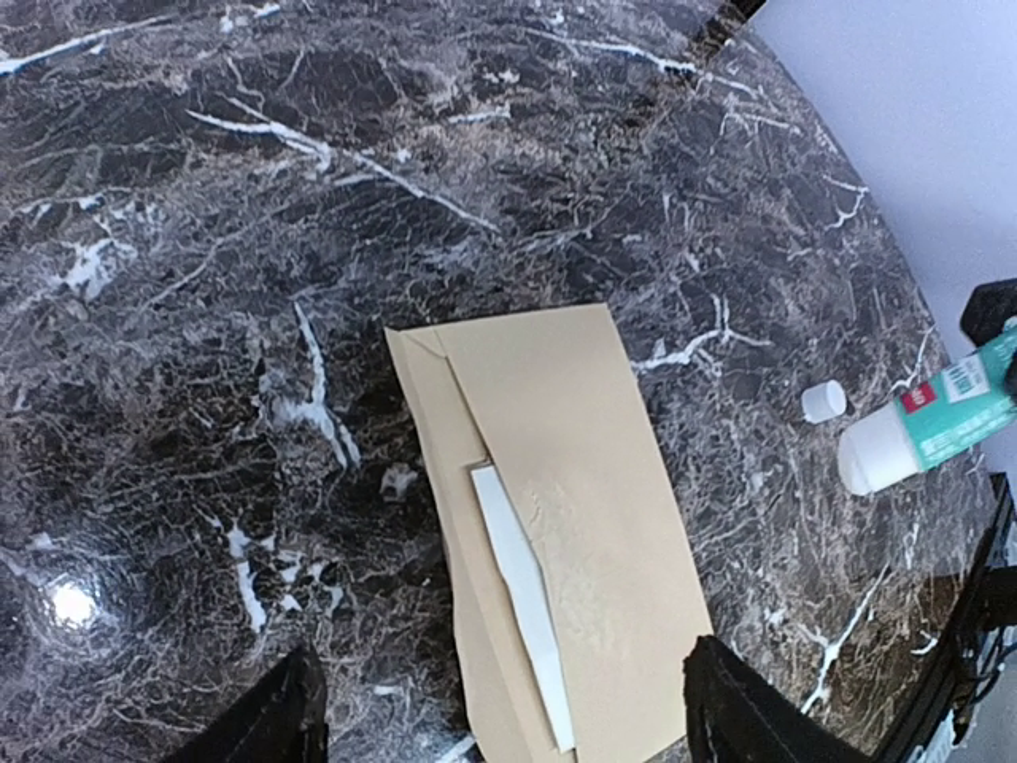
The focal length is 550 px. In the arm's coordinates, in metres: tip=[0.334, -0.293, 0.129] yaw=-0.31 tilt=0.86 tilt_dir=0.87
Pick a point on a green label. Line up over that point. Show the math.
Green label: at (947, 414)
Where the gripper would land: (386, 627)
Offset right in the picture ≈ 0.108 m
Offset up in the picture ≈ 0.047 m
Picture right, in the arm's axes = (cos(yaw), sin(yaw)) = (cos(-0.31), sin(-0.31)) = (0.952, -0.305)
Picture up, in the arm's axes = (-sin(yaw), cos(yaw)) = (0.305, 0.952)
Move = offset right * picture right + offset up * picture up = 0.108 * (0.952, -0.305) + 0.047 * (0.305, 0.952) = (0.117, 0.012) m
Target = tip + move = (0.334, -0.293) + (0.117, 0.012) = (0.451, -0.281) m
Distance to move = sqrt(0.117^2 + 0.012^2) = 0.118 m
Lined up before the move (within 0.02 m)? 0.118 >= 0.02, so no
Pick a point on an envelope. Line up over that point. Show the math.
Envelope: at (528, 393)
Where the gripper would land: (386, 627)
Offset right in the picture ≈ 0.058 m
Offset up in the picture ≈ 0.098 m
Picture right, in the arm's axes = (cos(yaw), sin(yaw)) = (cos(-0.31), sin(-0.31)) = (0.952, -0.305)
Picture up, in the arm's axes = (-sin(yaw), cos(yaw)) = (0.305, 0.952)
Move = offset right * picture right + offset up * picture up = 0.058 * (0.952, -0.305) + 0.098 * (0.305, 0.952) = (0.085, 0.076) m
Target = tip + move = (0.334, -0.293) + (0.085, 0.076) = (0.419, -0.217) m
Distance to move = sqrt(0.085^2 + 0.076^2) = 0.114 m
Lined up before the move (within 0.02 m)? 0.114 >= 0.02, so no
